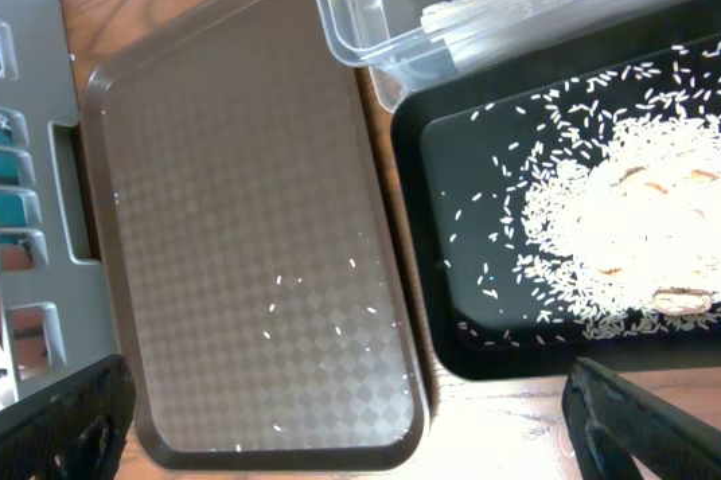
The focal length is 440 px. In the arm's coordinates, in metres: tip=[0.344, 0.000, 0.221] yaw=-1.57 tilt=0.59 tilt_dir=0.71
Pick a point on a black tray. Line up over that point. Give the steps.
Black tray: pixel (447, 144)
Where the gripper would land: (477, 289)
Gap right in the image: about -0.021 m
Gap up in the image: about 0.103 m
Image right, in the arm's axes = (cos(yaw), sin(yaw)) = (cos(-1.57), sin(-1.57)) = (0.001, -1.000)
Image up, in the arm's axes = (-sin(yaw), cos(yaw)) = (1.000, 0.001)
Move = gap right * image right + gap up * image up = -0.021 * (0.001, -1.000) + 0.103 * (1.000, 0.001) = (0.103, 0.021) m
Target = tip + move = (0.344, 0.000) + (0.103, 0.021) = (0.447, 0.021) m
Length of the move = sqrt(0.103^2 + 0.021^2) = 0.105 m
Lined up to begin with (within 0.02 m)? 0.105 >= 0.02, so no
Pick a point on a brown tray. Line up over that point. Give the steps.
Brown tray: pixel (237, 202)
Where the gripper would land: (477, 289)
Gap right in the image: about -0.205 m
Gap up in the image: about 0.068 m
Image right, in the arm's axes = (cos(yaw), sin(yaw)) = (cos(-1.57), sin(-1.57)) = (0.001, -1.000)
Image up, in the arm's axes = (-sin(yaw), cos(yaw)) = (1.000, 0.001)
Move = gap right * image right + gap up * image up = -0.205 * (0.001, -1.000) + 0.068 * (1.000, 0.001) = (0.068, 0.205) m
Target = tip + move = (0.344, 0.000) + (0.068, 0.205) = (0.412, 0.205) m
Length of the move = sqrt(0.068^2 + 0.205^2) = 0.216 m
Lined up to begin with (within 0.02 m)? 0.216 >= 0.02, so no
